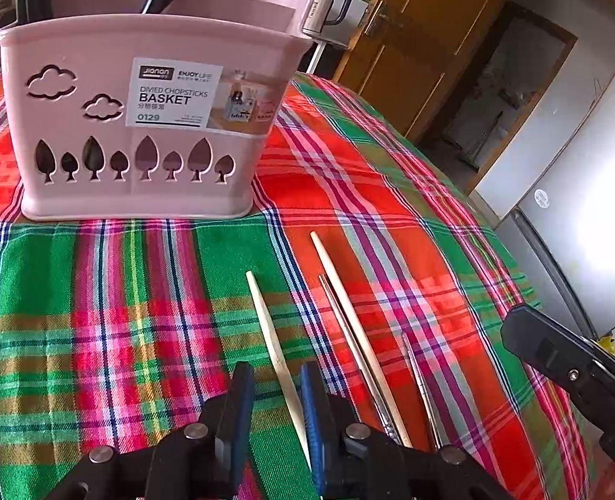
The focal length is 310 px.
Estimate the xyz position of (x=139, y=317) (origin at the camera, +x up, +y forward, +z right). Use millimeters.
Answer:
(-27, 118, -72)

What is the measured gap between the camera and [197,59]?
10.7cm

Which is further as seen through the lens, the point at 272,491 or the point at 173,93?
the point at 173,93

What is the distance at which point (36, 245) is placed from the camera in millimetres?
113

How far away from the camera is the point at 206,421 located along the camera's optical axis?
7.6 centimetres

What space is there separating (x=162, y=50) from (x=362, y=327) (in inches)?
6.30

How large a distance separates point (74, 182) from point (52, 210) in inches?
0.90

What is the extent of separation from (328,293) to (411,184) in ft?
0.66

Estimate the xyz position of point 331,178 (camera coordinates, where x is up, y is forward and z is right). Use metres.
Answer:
(0.059, 0.253, 0.020)

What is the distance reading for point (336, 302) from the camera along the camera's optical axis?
164 mm

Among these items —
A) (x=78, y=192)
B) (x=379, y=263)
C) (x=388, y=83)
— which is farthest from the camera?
(x=388, y=83)

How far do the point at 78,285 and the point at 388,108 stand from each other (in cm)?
162.2

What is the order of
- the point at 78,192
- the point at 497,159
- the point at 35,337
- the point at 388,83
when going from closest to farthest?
the point at 35,337, the point at 78,192, the point at 388,83, the point at 497,159

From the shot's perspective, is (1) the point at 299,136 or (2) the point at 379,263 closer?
(2) the point at 379,263

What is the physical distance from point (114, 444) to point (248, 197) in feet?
0.49

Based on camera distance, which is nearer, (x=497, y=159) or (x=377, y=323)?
(x=377, y=323)

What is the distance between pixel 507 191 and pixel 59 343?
2968 millimetres

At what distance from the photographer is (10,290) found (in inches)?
3.70

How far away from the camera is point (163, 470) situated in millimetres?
52

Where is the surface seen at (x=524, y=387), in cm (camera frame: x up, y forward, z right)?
(-10.1, 18.9, 17.8)

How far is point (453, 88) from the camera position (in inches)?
60.87

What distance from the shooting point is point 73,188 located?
5.09 inches

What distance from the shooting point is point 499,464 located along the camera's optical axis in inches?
5.30
